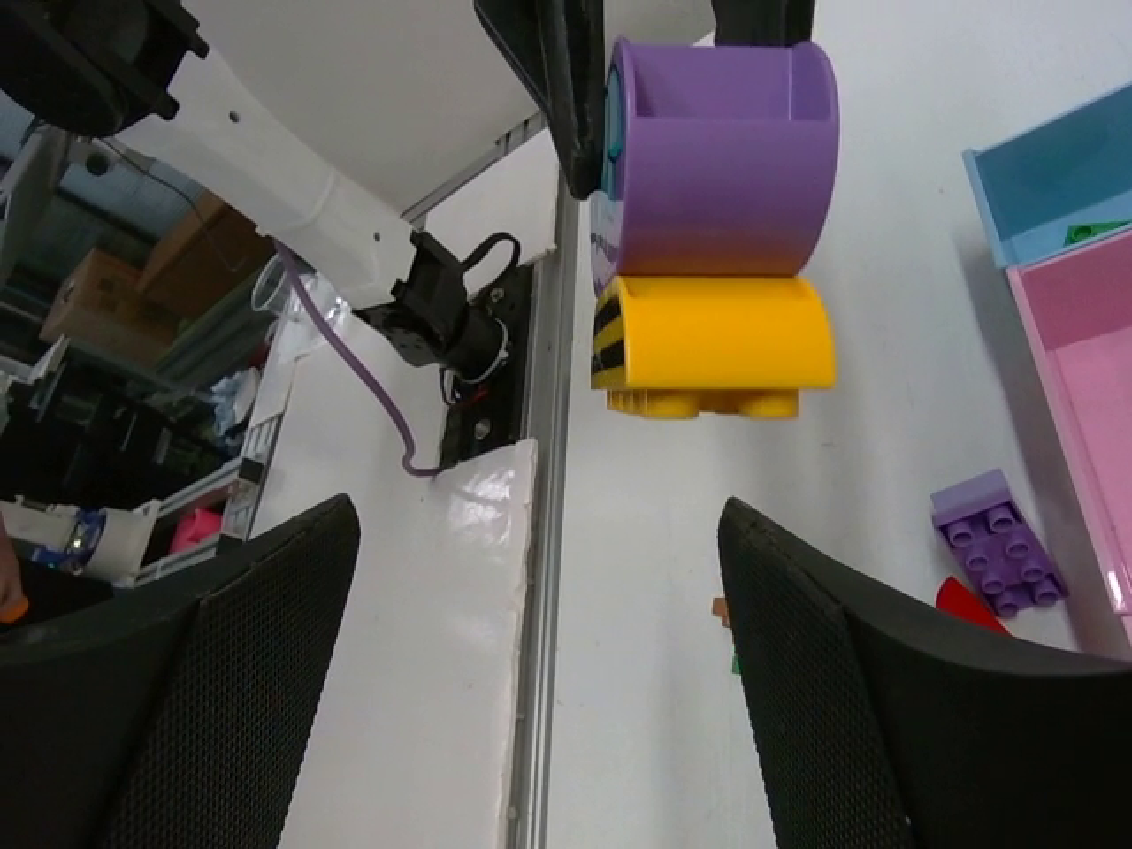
First claim: the purple lego at 977,517 is closer to the camera than the yellow lego at 685,345. Second claim: the yellow lego at 685,345 is closer to the camera than the purple lego at 977,517. Which should be accepted, the second claim or the first claim?
Answer: the second claim
To bring the purple lego at 977,517 toward the yellow lego at 685,345, should the gripper drag it rightward in the image?
Answer: no
In this photo, which edge of the yellow lego at 685,345 faces toward the purple lego at 977,517: left or right?
Answer: right
If someone viewed this photo upside down, would the yellow lego at 685,345 look lower than the purple lego at 977,517 to them?
Answer: yes
